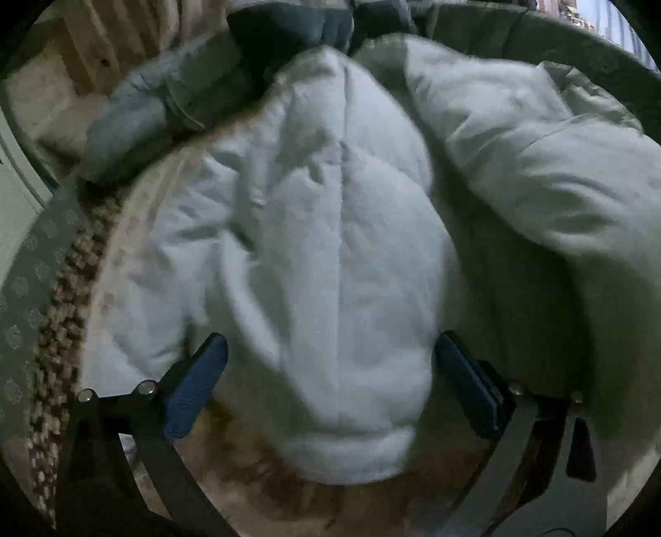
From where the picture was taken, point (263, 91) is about 0.675 metres away.
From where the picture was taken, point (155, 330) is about 0.194 metres away.
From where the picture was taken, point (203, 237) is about 0.207 metres away.
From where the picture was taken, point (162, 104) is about 0.675 metres away.
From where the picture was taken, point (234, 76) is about 0.626 metres away.
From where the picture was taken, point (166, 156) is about 0.711 metres away.
